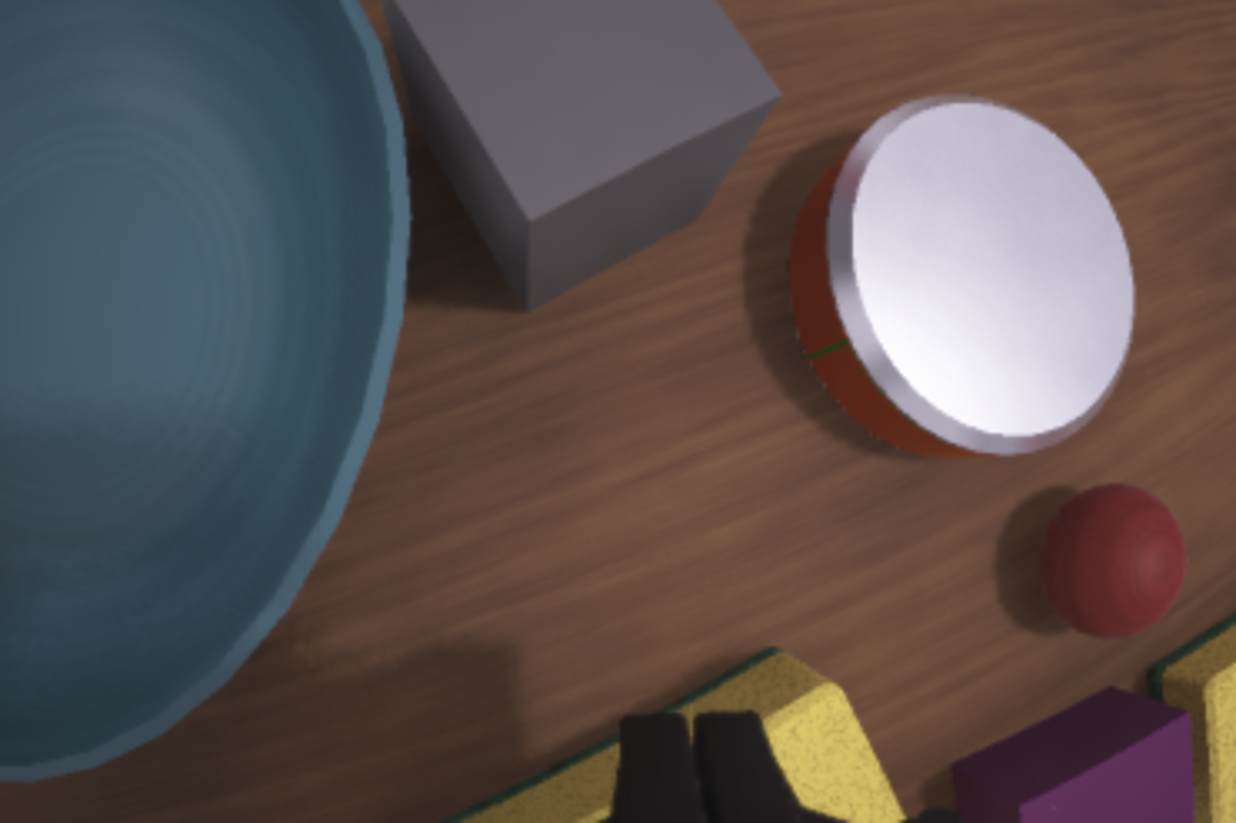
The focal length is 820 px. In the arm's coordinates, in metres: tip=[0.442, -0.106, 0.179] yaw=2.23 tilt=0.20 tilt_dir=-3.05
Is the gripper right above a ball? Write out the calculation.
Ball: pixel (1114, 561)
Spot straight below the gripper: (622, 669)
Error right in the image: about 0.111 m
Error up in the image: about 0.023 m
Image right, in the arm's axes = (cos(yaw), sin(yaw)) = (cos(2.23), sin(2.23)) = (-0.612, 0.790)
Image up, in the arm's axes = (-sin(yaw), cos(yaw)) = (-0.790, -0.612)
Move = error right * image right + error up * image up = 0.111 * (-0.612, 0.790) + 0.023 * (-0.790, -0.612) = (-0.086, 0.074) m
New position = tip + move = (0.442, -0.106) + (-0.086, 0.074) = (0.356, -0.032) m
Distance to move = sqrt((-0.086)^2 + 0.074^2) = 0.113 m
Lined up (within 0.02 m)? 0.113 >= 0.02, so no
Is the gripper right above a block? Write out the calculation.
Block: pixel (571, 78)
Spot straight below the gripper: (622, 669)
Error right in the image: about -0.015 m
Error up in the image: about 0.106 m
Image right, in the arm's axes = (cos(yaw), sin(yaw)) = (cos(2.23), sin(2.23)) = (-0.612, 0.790)
Image up, in the arm's axes = (-sin(yaw), cos(yaw)) = (-0.790, -0.612)
Move = error right * image right + error up * image up = -0.015 * (-0.612, 0.790) + 0.106 * (-0.790, -0.612) = (-0.075, -0.077) m
New position = tip + move = (0.442, -0.106) + (-0.075, -0.077) = (0.367, -0.183) m
Distance to move = sqrt((-0.075)^2 + (-0.077)^2) = 0.107 m
Lined up (within 0.02 m)? 0.107 >= 0.02, so no
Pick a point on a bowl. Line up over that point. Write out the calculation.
Bowl: pixel (68, 311)
Spot straight below the gripper: (622, 669)
Error right in the image: about -0.138 m
Error up in the image: about 0.085 m
Image right, in the arm's axes = (cos(yaw), sin(yaw)) = (cos(2.23), sin(2.23)) = (-0.612, 0.790)
Image up, in the arm's axes = (-sin(yaw), cos(yaw)) = (-0.790, -0.612)
Move = error right * image right + error up * image up = -0.138 * (-0.612, 0.790) + 0.085 * (-0.790, -0.612) = (0.017, -0.161) m
New position = tip + move = (0.442, -0.106) + (0.017, -0.161) = (0.459, -0.267) m
Distance to move = sqrt(0.017^2 + (-0.161)^2) = 0.162 m
Lined up before the move (within 0.02 m)? 0.162 >= 0.02, so no
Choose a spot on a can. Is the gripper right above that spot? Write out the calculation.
Can: pixel (961, 281)
Spot straight below the gripper: (622, 669)
Error right in the image: about 0.070 m
Error up in the image: about 0.085 m
Image right, in the arm's axes = (cos(yaw), sin(yaw)) = (cos(2.23), sin(2.23)) = (-0.612, 0.790)
Image up, in the arm's axes = (-sin(yaw), cos(yaw)) = (-0.790, -0.612)
Move = error right * image right + error up * image up = 0.070 * (-0.612, 0.790) + 0.085 * (-0.790, -0.612) = (-0.110, 0.003) m
New position = tip + move = (0.442, -0.106) + (-0.110, 0.003) = (0.332, -0.103) m
Distance to move = sqrt((-0.110)^2 + 0.003^2) = 0.110 m
Lined up (within 0.02 m)? 0.110 >= 0.02, so no
